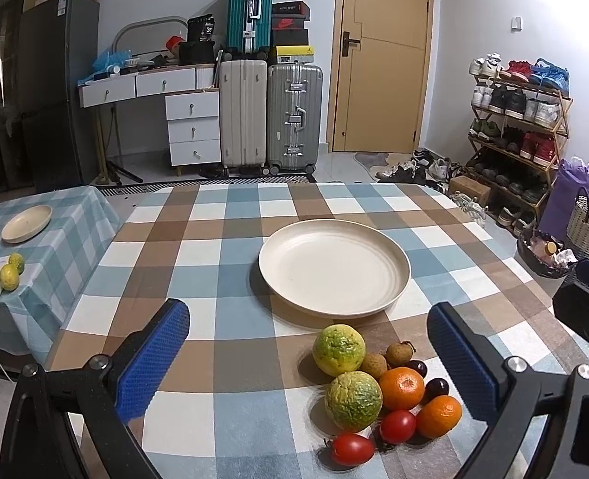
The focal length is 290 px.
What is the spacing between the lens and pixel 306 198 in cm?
71.4

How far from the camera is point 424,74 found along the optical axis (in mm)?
2772

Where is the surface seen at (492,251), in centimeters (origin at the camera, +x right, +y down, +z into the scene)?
(44.6, 3.6, 53.3)

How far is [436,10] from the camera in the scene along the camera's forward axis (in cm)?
228.8

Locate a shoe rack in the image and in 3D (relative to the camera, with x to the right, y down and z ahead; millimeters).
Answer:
(519, 132), at (1708, -778, 1551)

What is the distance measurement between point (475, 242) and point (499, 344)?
30.0 centimetres

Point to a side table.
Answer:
(55, 225)

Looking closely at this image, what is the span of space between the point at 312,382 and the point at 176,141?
7.170 feet

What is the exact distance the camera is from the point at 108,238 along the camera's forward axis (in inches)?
41.93

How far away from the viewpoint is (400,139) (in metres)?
3.228

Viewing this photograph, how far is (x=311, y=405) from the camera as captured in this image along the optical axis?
0.280 m

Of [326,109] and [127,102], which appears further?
[326,109]

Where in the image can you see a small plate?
(26, 223)

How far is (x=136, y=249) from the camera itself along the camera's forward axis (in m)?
0.500

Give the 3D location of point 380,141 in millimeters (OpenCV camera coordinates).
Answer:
(1048, -1186, 3214)

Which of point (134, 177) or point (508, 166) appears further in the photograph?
point (134, 177)

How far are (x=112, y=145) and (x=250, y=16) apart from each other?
1930mm

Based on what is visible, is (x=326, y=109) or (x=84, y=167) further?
(x=326, y=109)

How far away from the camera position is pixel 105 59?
69.01 inches

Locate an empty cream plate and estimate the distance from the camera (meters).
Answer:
[334,265], 0.483 meters

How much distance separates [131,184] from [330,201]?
209.0 cm
